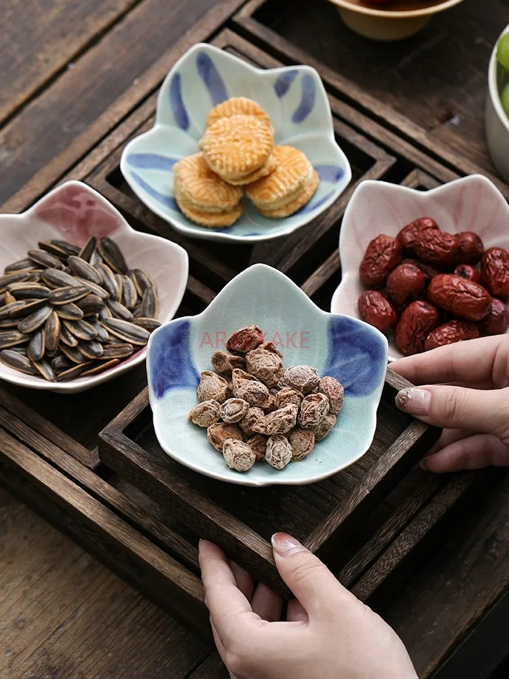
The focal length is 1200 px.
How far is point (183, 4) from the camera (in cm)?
77.2
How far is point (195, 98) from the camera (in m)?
0.71
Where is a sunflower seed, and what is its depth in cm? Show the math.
Location: (127, 331)
Edge pixels: (102, 321), (148, 339)
Size in the image = sqrt((148 - 102)^2 + (339 - 321)^2) = 49 px
True size: about 2.6 cm
Depth = focal length * true size / size in the image = 1200 * 2.6 / 49 = 63.7 cm
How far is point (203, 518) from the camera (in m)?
0.58
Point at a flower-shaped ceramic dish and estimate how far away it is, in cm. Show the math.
Location: (296, 345)
Edge pixels: (147, 370), (383, 376)
Size in the image = sqrt((383 - 147)^2 + (376 - 370)^2) = 236 px
True size: about 11.8 cm
Depth = focal length * true size / size in the image = 1200 * 11.8 / 236 = 60.0 cm
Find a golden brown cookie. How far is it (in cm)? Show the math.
Location: (237, 145)
Edge pixels: (203, 155), (272, 135)
Size in the image = sqrt((272 - 203)^2 + (155 - 135)^2) = 72 px
True size: about 4.0 cm
Depth = focal length * true size / size in the image = 1200 * 4.0 / 72 = 66.7 cm
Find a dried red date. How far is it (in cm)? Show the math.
Location: (459, 297)
Edge pixels: (429, 284), (488, 308)
Size in the image = sqrt((488 - 429)^2 + (308 - 284)^2) = 64 px
True size: about 3.4 cm
Depth = focal length * true size / size in the image = 1200 * 3.4 / 64 = 63.8 cm
